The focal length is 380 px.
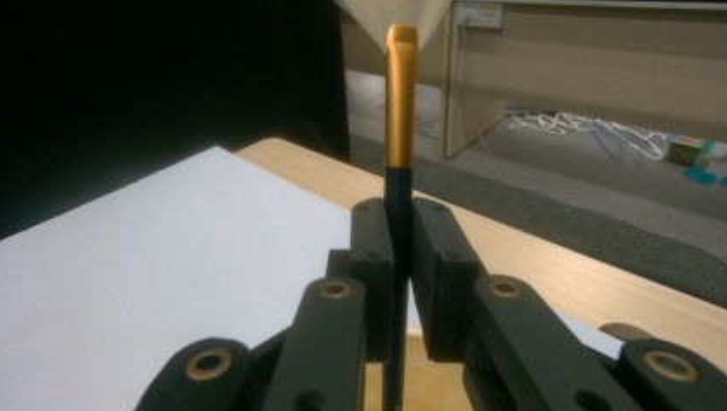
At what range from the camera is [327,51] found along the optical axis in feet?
4.041

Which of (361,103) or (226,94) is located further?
(361,103)

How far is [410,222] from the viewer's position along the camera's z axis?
9.5cm

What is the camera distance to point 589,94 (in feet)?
4.335

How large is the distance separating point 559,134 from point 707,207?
2.321 ft

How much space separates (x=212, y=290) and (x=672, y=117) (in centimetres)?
148.6

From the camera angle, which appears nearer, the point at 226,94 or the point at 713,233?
the point at 226,94

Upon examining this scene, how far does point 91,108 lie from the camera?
2.657 ft

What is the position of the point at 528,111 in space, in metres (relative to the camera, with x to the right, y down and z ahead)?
(0.963, -0.547, 2.197)

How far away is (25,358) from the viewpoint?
11.33 inches

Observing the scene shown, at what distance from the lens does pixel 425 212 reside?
9.3cm

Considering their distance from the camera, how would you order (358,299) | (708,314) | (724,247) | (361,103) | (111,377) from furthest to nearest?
(361,103) → (724,247) → (708,314) → (111,377) → (358,299)

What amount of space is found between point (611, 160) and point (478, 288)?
2.006m

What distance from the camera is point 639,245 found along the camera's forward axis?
4.246ft

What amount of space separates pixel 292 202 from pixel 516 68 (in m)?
1.289

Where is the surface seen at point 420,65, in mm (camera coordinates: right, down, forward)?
(252, -618, 1654)

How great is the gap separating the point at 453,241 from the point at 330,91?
1.289 metres

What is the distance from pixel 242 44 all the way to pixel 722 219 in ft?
5.790

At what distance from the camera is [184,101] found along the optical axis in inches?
39.16

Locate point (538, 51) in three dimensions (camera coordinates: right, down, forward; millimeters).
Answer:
(625, -550, 1337)

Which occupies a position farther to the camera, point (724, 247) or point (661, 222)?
point (661, 222)

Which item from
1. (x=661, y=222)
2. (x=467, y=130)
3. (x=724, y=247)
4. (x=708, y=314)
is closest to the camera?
(x=708, y=314)

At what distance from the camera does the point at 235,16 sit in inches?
42.46
